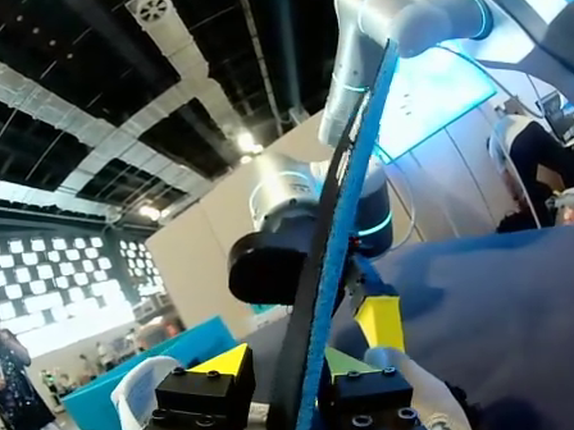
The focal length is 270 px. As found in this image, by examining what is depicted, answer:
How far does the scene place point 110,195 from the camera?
6821 millimetres

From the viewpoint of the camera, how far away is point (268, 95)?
6.94m

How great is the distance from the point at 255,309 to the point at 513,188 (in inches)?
101.81

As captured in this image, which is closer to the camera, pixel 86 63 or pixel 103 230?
pixel 86 63

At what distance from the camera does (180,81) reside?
16.237 ft

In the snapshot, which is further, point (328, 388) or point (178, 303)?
point (178, 303)

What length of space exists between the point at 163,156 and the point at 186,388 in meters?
7.58

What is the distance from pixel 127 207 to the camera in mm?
7521

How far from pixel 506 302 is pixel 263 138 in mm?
8068

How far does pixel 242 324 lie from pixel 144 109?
5082mm

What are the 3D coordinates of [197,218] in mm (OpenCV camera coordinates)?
(-861, 21, 2534)

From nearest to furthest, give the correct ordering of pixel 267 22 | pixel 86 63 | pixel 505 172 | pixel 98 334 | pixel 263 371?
pixel 263 371
pixel 505 172
pixel 86 63
pixel 267 22
pixel 98 334

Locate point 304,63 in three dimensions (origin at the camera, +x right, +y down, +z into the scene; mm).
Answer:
(436, -3861, 6093)

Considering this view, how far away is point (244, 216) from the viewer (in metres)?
2.41

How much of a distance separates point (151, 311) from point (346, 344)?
4.15 meters

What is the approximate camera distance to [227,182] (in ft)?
8.08

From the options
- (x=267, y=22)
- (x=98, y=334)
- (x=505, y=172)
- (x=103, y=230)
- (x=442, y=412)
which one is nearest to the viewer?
(x=442, y=412)

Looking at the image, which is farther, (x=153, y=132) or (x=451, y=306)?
(x=153, y=132)

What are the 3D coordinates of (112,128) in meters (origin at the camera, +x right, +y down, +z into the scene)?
(-3.808, -2.011, 4.864)

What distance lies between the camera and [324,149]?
2172mm

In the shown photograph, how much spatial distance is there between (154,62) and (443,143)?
513.6 centimetres

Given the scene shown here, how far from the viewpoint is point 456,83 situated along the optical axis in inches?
55.85

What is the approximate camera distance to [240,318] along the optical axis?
93.39 inches
